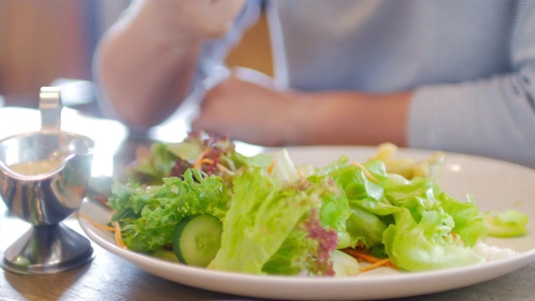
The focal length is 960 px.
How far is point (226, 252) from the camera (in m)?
0.492
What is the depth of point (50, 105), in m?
0.599
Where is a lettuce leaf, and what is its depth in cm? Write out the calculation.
Location: (165, 207)
Edges: (112, 221), (226, 186)
Size in pixels = √((226 - 112)² + (221 - 186)²) = 119 px
True size ≈ 6.6 cm
Distance = focal length · true size / size in pixels = 960 · 6.6 / 119 = 53.2 cm
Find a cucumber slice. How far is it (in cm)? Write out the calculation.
Location: (197, 239)
Edges: (184, 262), (211, 215)
Size in pixels = √((211 - 184)² + (262 - 215)²) = 54 px
True size ≈ 3.0 cm
Distance = focal length · true size / size in pixels = 960 · 3.0 / 54 = 53.3 cm
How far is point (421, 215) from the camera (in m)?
0.531
